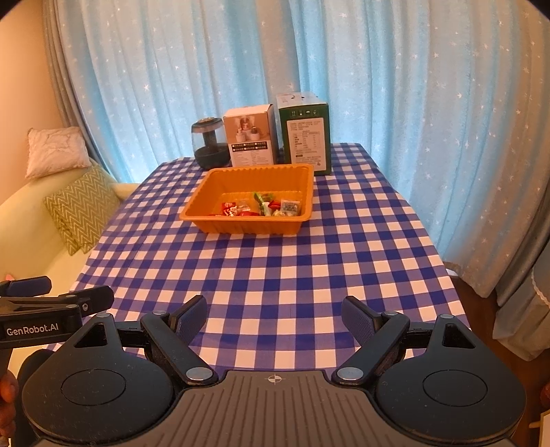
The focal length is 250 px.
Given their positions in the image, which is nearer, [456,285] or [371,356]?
[371,356]

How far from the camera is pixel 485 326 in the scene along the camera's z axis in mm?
954

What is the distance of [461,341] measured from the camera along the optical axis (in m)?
0.066

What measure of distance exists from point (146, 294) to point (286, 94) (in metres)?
0.741

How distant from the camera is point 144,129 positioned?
1.168 m

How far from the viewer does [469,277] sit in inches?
44.32

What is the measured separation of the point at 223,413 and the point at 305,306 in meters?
0.359

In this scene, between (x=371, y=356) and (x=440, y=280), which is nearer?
(x=371, y=356)

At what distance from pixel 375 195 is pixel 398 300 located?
30.4cm

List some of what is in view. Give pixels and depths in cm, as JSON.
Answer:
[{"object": "orange tray", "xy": [247, 228], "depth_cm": 52.5}]

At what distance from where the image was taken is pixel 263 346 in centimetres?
34.8

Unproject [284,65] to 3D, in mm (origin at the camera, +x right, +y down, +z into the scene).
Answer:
(36, -582, 725)

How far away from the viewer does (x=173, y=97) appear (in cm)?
99.0

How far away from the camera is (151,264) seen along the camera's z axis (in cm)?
51.0

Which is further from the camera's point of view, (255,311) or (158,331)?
(255,311)

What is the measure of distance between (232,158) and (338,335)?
61.6cm

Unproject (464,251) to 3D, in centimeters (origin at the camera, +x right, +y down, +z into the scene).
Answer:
(100.8, 6.9, 108.8)

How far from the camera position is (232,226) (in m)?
0.524
